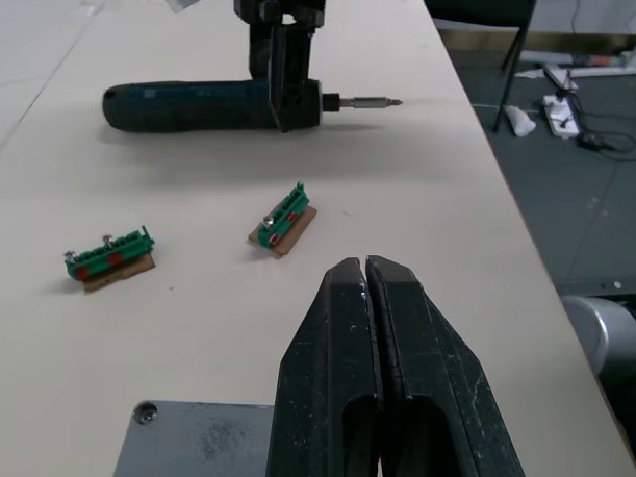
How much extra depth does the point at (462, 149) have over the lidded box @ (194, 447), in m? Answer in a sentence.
The point at (462, 149) is farther by 0.195 m.

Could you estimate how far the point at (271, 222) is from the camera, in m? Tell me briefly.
Maybe 0.251 m.

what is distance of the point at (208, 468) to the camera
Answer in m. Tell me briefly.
0.134 m from the camera.

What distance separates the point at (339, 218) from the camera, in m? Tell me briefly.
Maybe 0.280 m.

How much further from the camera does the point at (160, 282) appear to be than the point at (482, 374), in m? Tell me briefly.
0.181 m farther.

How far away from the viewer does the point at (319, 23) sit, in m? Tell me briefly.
Looks like 0.278 m.

